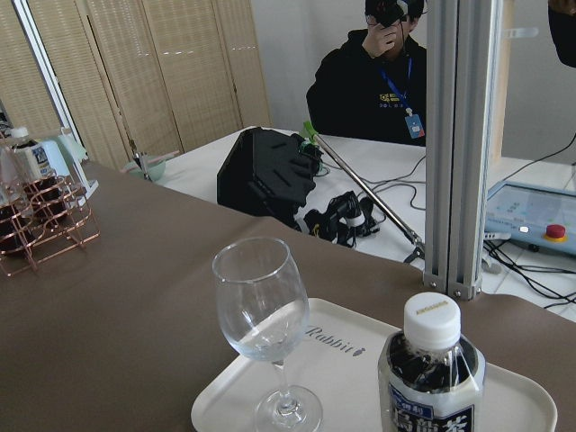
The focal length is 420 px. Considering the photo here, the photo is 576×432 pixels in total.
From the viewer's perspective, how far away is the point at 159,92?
2.044 m

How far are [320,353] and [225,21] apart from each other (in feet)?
7.140

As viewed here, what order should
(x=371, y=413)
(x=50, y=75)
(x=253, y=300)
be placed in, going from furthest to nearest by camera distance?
(x=50, y=75) → (x=371, y=413) → (x=253, y=300)

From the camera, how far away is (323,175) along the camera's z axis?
4.021ft

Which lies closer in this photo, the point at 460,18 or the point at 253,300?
the point at 253,300

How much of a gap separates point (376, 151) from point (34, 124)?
1333 mm

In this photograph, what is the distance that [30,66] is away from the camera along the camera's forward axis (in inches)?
61.95

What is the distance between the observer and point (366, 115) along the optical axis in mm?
1449

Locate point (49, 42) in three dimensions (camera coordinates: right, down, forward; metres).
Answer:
(-0.885, -0.637, 1.535)

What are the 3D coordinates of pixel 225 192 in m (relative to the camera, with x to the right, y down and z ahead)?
(-0.140, -0.050, 0.915)

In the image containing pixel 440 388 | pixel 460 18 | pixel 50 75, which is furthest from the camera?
pixel 50 75

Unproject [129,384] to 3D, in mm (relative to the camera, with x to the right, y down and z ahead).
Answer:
(-190, 203, 495)

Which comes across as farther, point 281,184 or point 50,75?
point 50,75

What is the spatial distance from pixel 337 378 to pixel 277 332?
0.168m

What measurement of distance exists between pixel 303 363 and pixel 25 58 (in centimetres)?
166.0

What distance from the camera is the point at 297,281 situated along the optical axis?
337mm

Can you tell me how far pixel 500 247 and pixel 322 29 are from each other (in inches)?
92.75

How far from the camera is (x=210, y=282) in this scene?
2.154ft

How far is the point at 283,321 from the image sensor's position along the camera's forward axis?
1.067 feet

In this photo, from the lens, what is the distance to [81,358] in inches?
21.49

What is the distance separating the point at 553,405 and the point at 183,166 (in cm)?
132.7

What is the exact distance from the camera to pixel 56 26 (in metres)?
1.531

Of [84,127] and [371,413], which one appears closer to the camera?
[371,413]
